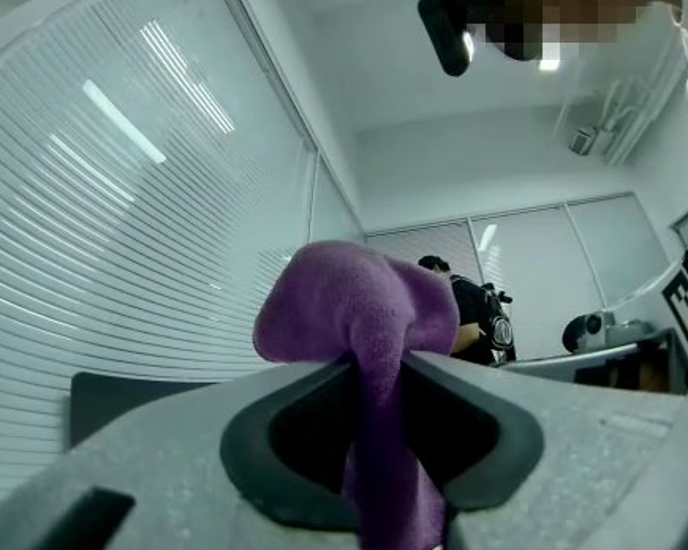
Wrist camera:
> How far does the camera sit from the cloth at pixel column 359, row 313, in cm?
10.7 centimeters
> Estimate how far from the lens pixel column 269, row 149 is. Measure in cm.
99.2 centimeters
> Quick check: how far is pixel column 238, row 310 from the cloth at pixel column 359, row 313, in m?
0.721 meters
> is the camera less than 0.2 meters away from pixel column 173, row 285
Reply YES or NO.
NO
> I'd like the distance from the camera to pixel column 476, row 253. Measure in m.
2.204 meters
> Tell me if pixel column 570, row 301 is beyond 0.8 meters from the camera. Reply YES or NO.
YES
